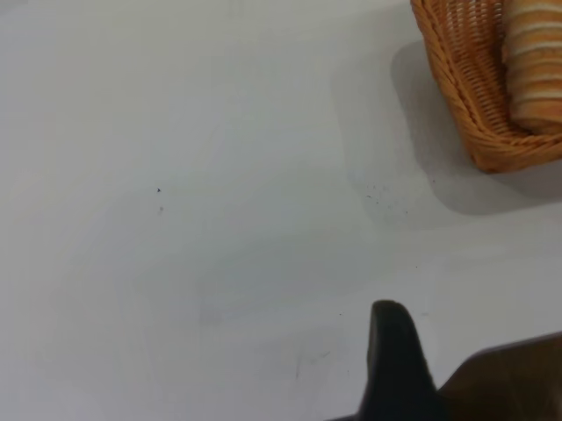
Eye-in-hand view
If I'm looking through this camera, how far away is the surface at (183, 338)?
40.3 cm

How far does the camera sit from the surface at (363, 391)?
8.7 cm

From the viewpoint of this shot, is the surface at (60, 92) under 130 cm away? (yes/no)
yes

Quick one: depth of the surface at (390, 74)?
51.1 cm

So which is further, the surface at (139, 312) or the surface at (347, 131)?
the surface at (347, 131)

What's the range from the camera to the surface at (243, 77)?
52.6 cm

